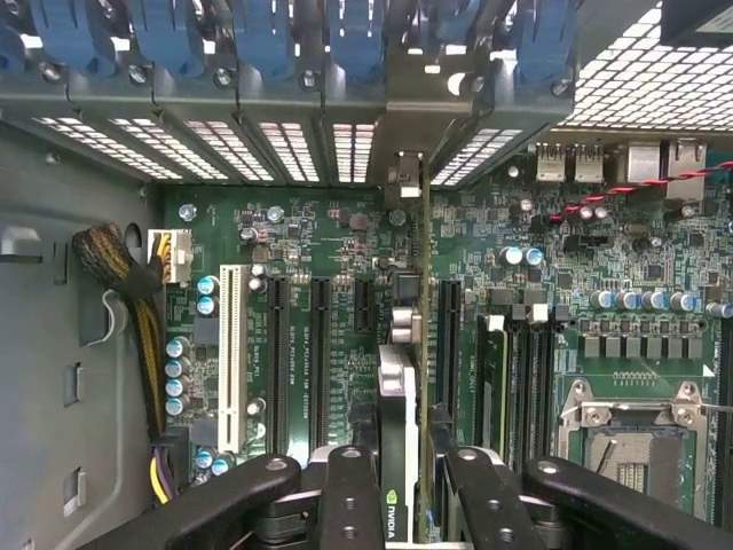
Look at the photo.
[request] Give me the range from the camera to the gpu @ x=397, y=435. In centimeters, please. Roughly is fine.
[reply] 14 cm
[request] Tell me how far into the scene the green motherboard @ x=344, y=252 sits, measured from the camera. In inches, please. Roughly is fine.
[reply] 9 in
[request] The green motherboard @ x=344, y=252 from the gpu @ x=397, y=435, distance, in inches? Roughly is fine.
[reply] 4 in
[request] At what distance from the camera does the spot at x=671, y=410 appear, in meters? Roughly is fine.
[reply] 0.22 m
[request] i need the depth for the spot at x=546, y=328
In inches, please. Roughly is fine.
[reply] 8 in
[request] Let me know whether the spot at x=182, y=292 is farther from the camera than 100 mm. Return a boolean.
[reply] True
